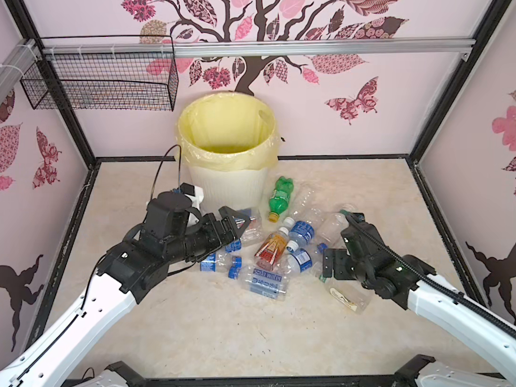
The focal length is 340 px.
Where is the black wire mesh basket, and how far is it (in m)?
(39, 99), 0.900 m
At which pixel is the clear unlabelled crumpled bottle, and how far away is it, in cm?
(305, 202), 105.2 cm
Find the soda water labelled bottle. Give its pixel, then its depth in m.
(267, 283), 0.874 m
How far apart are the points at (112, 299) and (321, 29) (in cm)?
85.2
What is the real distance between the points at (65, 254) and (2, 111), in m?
0.447
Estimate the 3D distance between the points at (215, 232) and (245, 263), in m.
0.375
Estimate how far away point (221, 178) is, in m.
0.982
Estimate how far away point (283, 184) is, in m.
1.092
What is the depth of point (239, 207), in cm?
102.7
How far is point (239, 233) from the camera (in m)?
0.624
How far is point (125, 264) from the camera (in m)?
0.500
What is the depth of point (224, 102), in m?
1.002
